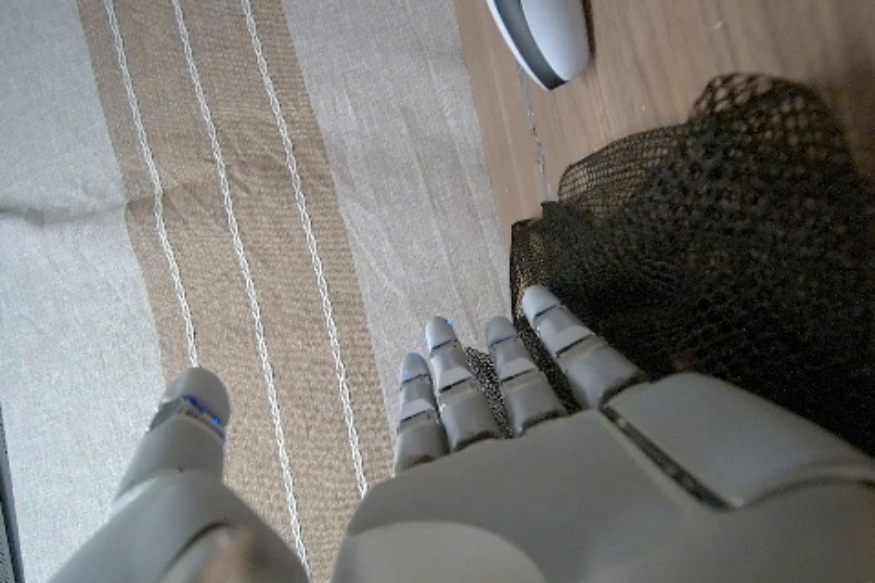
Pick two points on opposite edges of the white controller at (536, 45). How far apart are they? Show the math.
Physical span ≈ 3.9 cm
Opposite edges: (506, 45), (589, 45)
Apparent span = 589 − 506 = 83 px
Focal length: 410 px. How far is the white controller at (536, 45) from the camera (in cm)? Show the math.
Distance = focal length × physical span / apparent span = 410 × 3.9 / 83 = 19.3 cm
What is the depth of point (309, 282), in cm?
60.5
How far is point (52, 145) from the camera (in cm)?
65.3
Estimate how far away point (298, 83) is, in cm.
62.2
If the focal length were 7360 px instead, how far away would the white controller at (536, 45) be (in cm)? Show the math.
Distance = focal length × physical span / apparent span = 7360 × 3.9 / 83 = 345.8 cm
